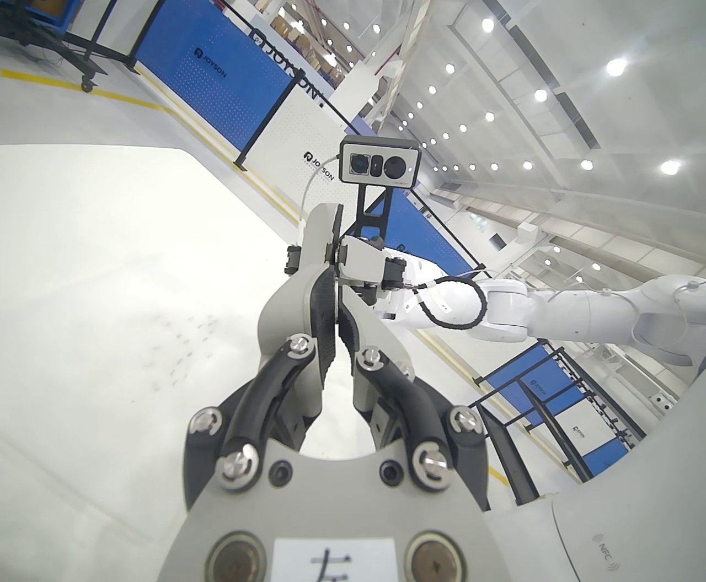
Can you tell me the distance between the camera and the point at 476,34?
3.507 metres

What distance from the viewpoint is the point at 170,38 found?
2.403 meters

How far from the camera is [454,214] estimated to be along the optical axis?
6.088 meters

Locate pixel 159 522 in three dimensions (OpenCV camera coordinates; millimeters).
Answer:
(-136, 171, 179)

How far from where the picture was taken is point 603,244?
4.271m

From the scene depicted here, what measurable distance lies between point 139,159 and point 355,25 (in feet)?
22.865

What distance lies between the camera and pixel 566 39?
2604 millimetres

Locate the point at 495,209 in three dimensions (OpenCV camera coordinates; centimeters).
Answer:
(346.5, -186.4, 594.5)

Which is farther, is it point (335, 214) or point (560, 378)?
point (560, 378)

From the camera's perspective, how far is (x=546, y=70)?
126.01 inches

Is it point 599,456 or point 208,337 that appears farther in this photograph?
point 599,456

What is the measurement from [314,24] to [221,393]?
7.604 metres

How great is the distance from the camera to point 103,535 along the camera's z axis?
152 millimetres

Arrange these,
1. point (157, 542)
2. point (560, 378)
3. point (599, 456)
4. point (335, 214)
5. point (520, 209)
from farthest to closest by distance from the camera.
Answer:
point (520, 209)
point (599, 456)
point (560, 378)
point (157, 542)
point (335, 214)

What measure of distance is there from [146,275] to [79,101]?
2.359 meters

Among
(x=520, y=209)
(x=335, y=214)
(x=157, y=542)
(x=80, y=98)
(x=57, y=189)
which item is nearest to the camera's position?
(x=335, y=214)

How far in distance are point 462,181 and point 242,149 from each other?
5.703 metres

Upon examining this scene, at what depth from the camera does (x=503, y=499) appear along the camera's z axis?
6.752 ft

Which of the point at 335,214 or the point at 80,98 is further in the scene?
the point at 80,98

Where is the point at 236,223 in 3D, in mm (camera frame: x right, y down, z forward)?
(-234, -148, 572)

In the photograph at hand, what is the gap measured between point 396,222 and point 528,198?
4.381m

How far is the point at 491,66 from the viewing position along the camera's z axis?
3818 mm

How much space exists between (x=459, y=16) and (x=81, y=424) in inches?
216.20
